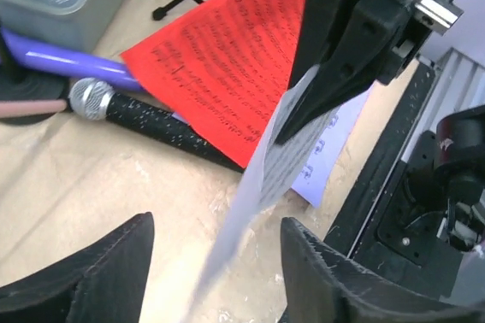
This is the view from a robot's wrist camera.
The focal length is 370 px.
**Question:** How far is the purple mic at (39, 56) in front of your fingers, counting only the gripper's forward direction?
**Answer:** 307 mm

**Question:** Hey, is the black silver-headed mic at (97, 103) within 140 mm of your fingertips right now? True or false?
**Answer:** False

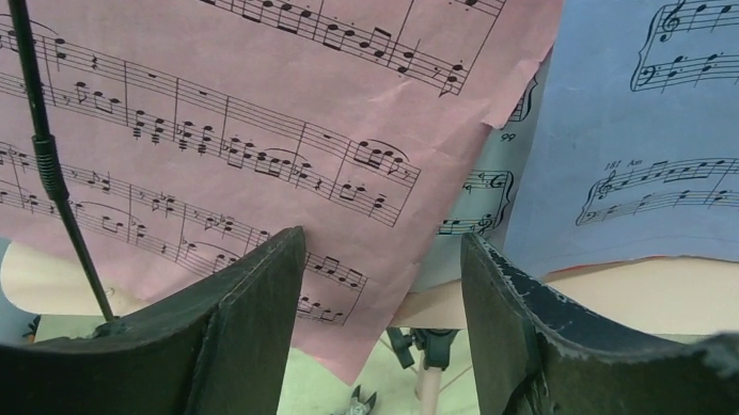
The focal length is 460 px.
**Question:** How far is the sheet at (294, 49) in front of your fingers, counting only the gripper's forward direction?
**Answer:** 18 mm

